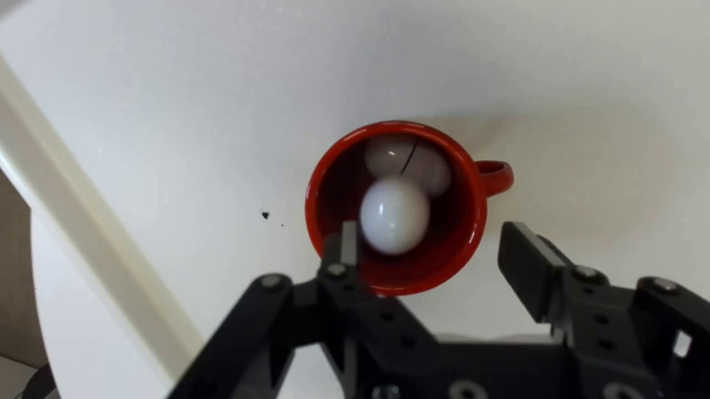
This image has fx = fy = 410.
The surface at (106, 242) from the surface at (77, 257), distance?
2.1 cm
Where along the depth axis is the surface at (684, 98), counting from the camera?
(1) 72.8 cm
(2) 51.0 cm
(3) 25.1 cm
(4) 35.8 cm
(3) 25.1 cm
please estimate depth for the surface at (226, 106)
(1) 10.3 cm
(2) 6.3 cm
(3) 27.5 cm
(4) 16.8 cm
(3) 27.5 cm
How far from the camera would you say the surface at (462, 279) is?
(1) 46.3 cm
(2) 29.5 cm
(2) 29.5 cm
